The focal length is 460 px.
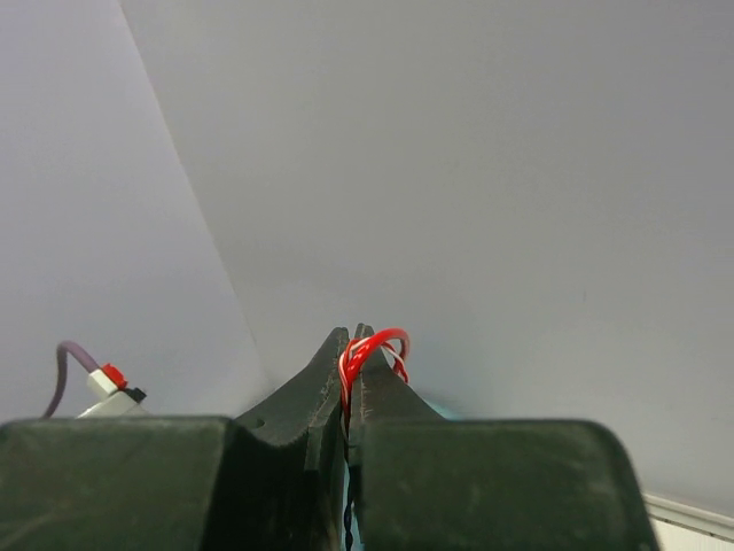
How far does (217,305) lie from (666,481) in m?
0.792

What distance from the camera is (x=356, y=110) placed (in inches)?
23.19

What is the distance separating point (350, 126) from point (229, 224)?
34.6 cm

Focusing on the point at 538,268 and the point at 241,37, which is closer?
the point at 538,268

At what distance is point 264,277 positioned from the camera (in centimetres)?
86.4

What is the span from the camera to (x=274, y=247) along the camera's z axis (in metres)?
0.808

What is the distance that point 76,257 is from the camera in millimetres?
655

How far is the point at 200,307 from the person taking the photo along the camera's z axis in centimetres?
84.6

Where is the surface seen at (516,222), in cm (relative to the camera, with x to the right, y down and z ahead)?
(18.1, -7.0, 55.7)

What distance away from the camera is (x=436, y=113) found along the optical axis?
0.538 m

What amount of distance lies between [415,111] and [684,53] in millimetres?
270

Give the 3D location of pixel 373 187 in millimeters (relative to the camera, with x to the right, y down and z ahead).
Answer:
(6, -128, 638)

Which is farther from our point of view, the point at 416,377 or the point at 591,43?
the point at 416,377

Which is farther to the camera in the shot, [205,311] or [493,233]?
[205,311]

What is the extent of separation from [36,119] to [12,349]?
0.308 m

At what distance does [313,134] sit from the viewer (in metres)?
0.644

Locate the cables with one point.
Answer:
(368,346)

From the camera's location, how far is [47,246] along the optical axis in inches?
24.51
